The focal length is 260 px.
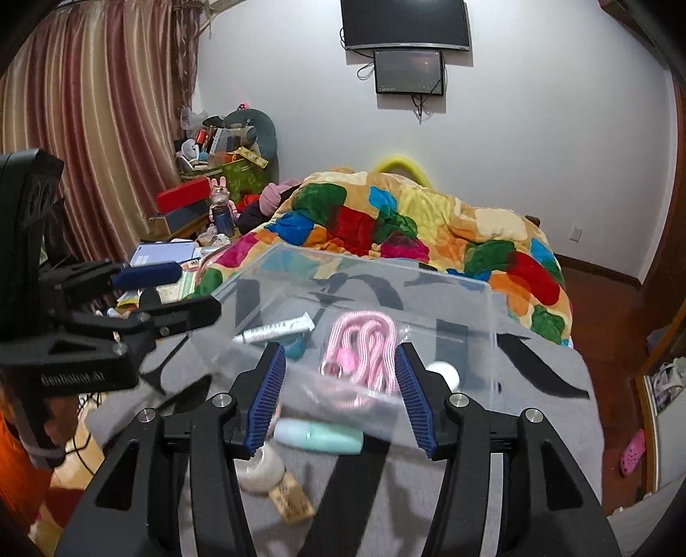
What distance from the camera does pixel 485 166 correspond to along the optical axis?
1326 mm

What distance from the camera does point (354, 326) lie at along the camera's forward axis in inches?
10.85

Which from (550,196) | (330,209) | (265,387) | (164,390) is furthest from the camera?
(550,196)

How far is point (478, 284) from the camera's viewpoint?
0.804ft

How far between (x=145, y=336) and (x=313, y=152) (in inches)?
72.59

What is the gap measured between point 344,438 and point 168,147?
2081 millimetres

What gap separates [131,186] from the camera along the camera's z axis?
49.32 inches

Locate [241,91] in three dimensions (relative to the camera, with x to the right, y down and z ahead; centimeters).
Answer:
(-72.1, -145.7, 150.4)

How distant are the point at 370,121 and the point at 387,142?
17.7 centimetres

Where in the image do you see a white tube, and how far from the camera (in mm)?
(279, 330), 257 mm

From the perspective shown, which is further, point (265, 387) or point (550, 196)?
point (550, 196)

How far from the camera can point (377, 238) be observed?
750 millimetres

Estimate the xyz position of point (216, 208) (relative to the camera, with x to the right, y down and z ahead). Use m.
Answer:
(-0.542, -0.345, 1.067)

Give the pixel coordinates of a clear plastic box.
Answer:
(444,303)

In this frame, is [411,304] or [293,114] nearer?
[411,304]

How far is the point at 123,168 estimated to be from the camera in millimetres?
1162

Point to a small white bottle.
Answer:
(446,373)

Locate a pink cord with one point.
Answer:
(365, 347)

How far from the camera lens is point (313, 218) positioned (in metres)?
0.735

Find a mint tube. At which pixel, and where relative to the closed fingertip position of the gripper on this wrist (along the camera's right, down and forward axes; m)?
(320,436), offset (-0.014, 0.082, 0.054)

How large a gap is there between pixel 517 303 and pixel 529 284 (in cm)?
8.9

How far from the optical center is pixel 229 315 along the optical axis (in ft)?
0.869

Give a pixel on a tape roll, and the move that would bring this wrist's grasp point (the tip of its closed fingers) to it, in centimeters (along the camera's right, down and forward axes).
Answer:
(264, 469), offset (-5.1, 9.0, 1.5)
